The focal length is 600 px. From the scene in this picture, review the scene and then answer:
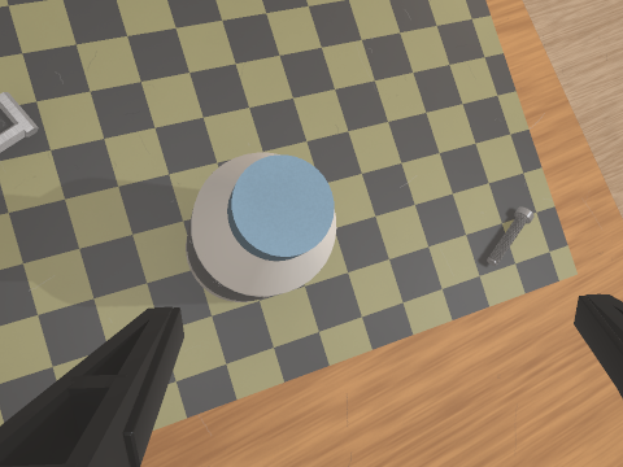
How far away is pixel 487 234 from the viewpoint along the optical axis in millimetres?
305

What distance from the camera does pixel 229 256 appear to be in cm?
19.1

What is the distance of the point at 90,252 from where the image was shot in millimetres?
261

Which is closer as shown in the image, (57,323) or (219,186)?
(219,186)

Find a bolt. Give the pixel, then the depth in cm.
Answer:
[510,234], 30.1 cm

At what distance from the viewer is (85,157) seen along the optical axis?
0.27 metres

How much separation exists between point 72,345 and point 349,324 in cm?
11.9

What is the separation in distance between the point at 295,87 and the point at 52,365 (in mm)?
163

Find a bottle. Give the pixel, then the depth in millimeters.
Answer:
(260, 227), 173 millimeters

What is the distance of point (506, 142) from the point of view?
1.036 feet

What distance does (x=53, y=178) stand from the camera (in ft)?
0.86

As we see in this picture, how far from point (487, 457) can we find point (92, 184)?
223 mm

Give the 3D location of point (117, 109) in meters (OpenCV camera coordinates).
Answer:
(-0.085, -0.055, 0.272)

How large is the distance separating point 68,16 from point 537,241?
0.821 ft

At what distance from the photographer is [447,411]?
28.8cm

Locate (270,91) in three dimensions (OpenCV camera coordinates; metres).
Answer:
(-0.019, -0.068, 0.290)

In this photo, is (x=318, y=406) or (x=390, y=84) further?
(x=390, y=84)

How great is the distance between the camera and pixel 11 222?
25.6 centimetres

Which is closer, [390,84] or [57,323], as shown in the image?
[57,323]
